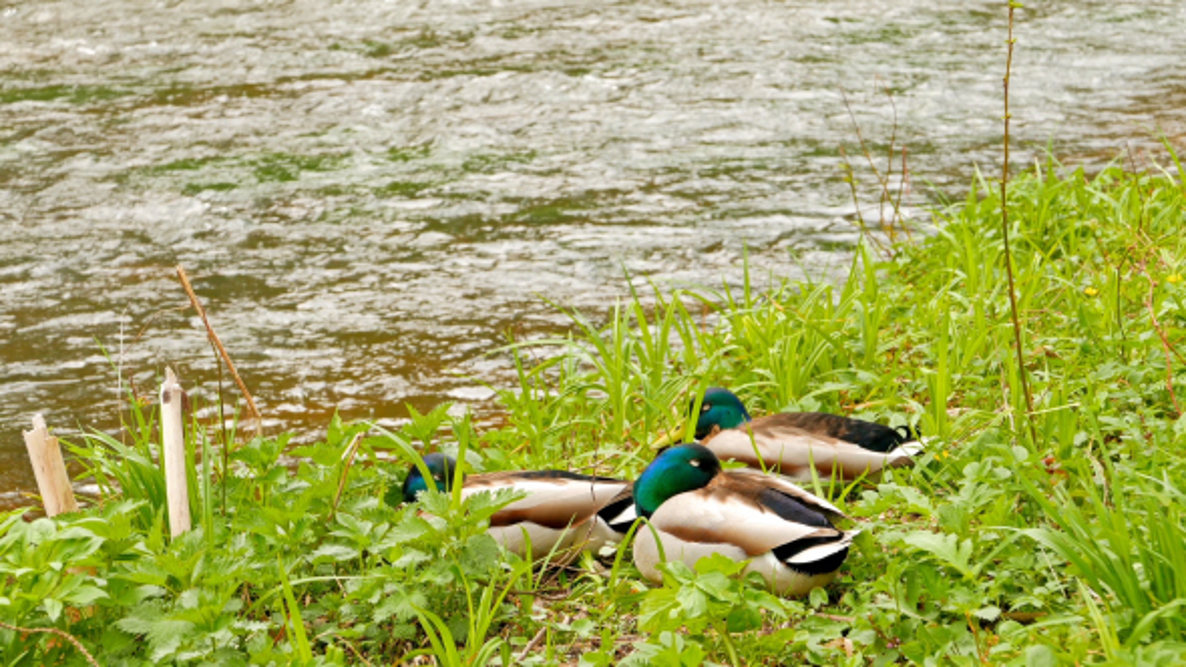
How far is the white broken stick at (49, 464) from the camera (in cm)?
557.4
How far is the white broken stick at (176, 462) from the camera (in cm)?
553.1
